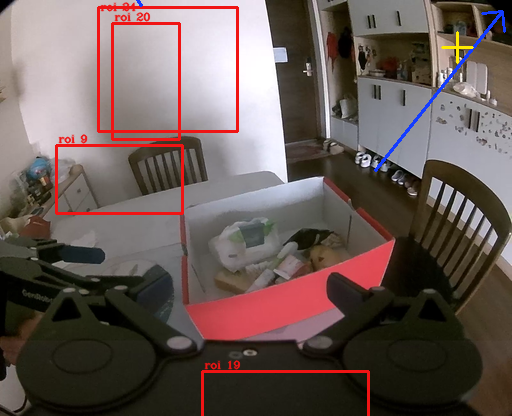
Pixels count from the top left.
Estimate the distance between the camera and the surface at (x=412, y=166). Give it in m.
Roughly 1.73 metres.
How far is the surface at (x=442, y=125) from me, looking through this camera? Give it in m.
Roughly 1.25 metres.
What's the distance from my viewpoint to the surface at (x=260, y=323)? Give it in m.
Roughly 0.29 metres.
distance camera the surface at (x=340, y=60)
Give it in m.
Roughly 2.41 metres.
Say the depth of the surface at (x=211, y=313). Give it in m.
Roughly 0.25 metres.
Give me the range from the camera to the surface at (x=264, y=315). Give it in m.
Roughly 0.28 metres.
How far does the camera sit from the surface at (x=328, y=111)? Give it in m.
Roughly 2.83 metres.
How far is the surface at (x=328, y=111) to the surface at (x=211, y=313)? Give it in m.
Roughly 3.18 metres.
